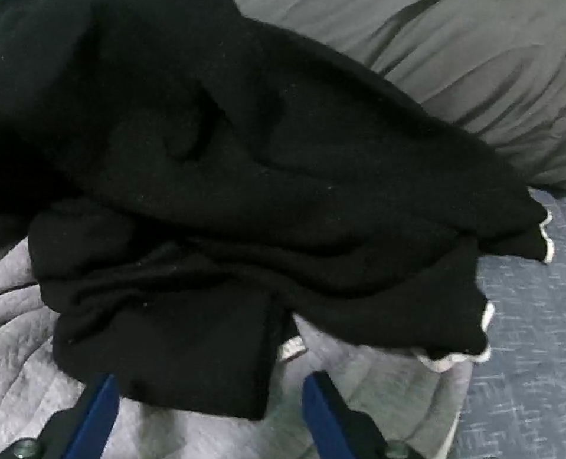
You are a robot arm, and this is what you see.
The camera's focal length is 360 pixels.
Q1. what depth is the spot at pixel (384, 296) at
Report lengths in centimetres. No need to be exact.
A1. About 16 centimetres.

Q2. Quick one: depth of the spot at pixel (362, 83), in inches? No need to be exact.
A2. I'd estimate 7 inches.

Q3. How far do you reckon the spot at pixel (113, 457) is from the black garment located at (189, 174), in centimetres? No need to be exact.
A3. approx 11 centimetres

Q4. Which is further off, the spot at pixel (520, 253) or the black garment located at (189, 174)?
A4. The spot at pixel (520, 253) is deeper.

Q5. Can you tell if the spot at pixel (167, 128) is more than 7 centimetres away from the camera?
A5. Yes

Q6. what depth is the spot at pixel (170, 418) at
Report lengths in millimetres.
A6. I'd estimate 120 millimetres.

